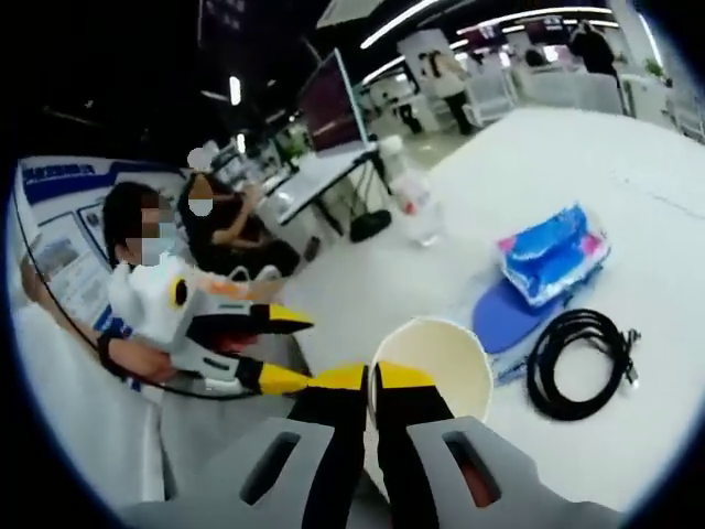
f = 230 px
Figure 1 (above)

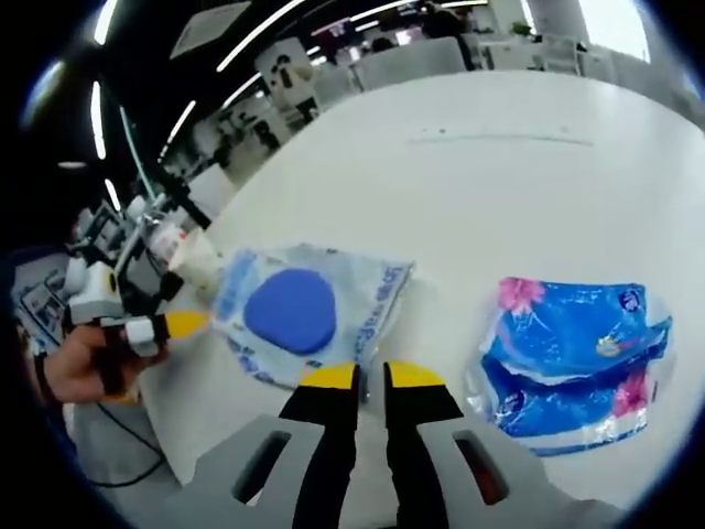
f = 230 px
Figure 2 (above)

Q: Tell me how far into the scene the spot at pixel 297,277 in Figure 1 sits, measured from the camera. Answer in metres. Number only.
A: 0.509
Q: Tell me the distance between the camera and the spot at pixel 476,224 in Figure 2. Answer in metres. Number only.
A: 0.181
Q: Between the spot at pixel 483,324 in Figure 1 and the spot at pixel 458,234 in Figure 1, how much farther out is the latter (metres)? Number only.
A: 0.139
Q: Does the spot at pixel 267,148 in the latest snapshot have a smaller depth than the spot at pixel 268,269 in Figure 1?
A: No.
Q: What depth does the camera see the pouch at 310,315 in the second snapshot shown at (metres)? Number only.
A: 0.176
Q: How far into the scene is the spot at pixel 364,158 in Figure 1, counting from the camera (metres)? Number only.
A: 0.449
